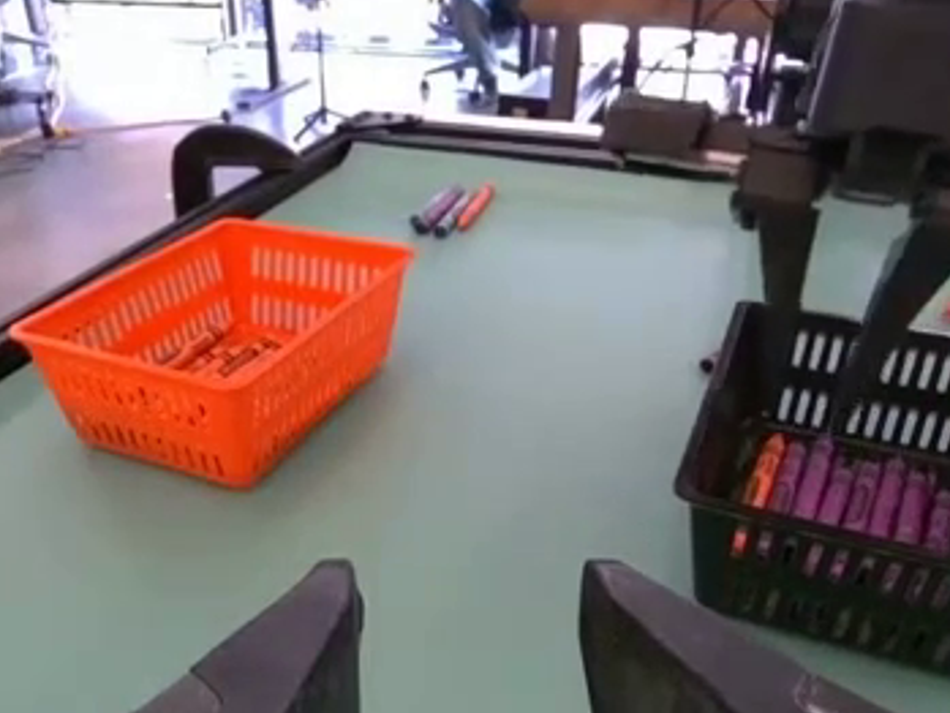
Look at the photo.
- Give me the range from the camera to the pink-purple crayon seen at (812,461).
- About 36.5 centimetres
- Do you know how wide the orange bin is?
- About 17.4 centimetres
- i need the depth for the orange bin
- About 46.6 centimetres
